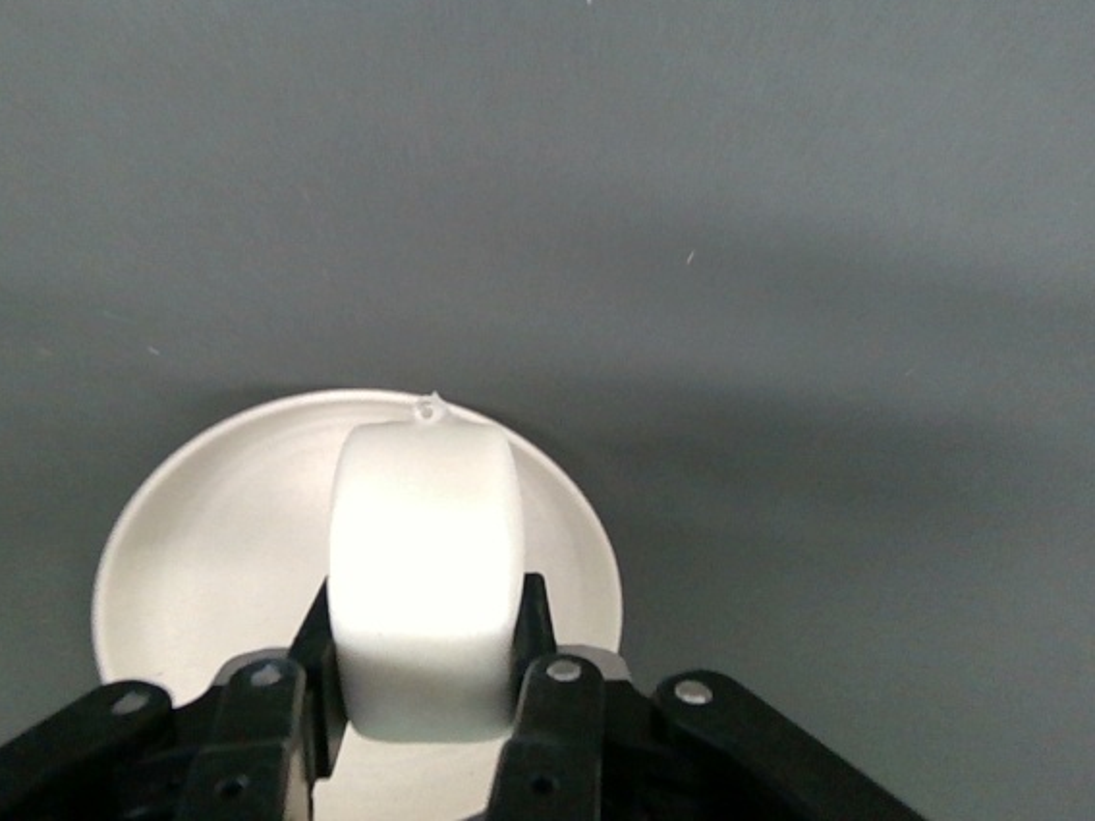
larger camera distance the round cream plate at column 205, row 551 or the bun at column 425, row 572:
round cream plate
